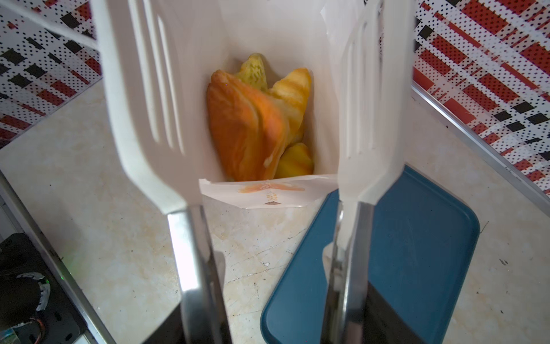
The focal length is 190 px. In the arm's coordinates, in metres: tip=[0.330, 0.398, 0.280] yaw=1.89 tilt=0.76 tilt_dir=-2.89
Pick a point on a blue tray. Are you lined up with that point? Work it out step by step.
Blue tray: at (426, 226)
Spot straight below the gripper: (267, 242)
Gap right in the picture: about 0.297 m
Gap up in the picture: about 0.025 m
Picture right, in the arm's axes = (cos(yaw), sin(yaw)) = (cos(1.89), sin(1.89)) = (-0.314, 0.949)
Picture up, in the arm's axes = (-sin(yaw), cos(yaw)) = (-0.949, -0.314)
Move = gap right * picture right + gap up * picture up = 0.297 * (-0.314, 0.949) + 0.025 * (-0.949, -0.314) = (-0.117, 0.274) m
Target = tip + move = (0.330, 0.398) + (-0.117, 0.274) = (0.213, 0.672) m
Distance to move = sqrt((-0.117)^2 + 0.274^2) = 0.298 m
Lined up (within 0.02 m)? 0.298 >= 0.02, so no
